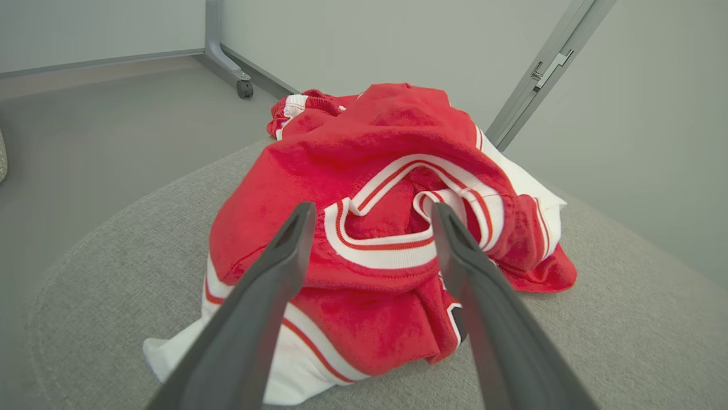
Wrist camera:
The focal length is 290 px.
At which pixel can you see a grey floor, and how far away, in m?
(101,129), 0.72 m
What is the direct line distance between the spot at (78,301) and the garment at (387,229), in m?
0.17 m.
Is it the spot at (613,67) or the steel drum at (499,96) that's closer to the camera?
I can't find the steel drum in this picture.
Camera distance of the spot at (669,63), in m?
0.46 m.
Q: distance between the spot at (141,6) and the wheeled frame leg at (224,61), in m?
0.26 m.
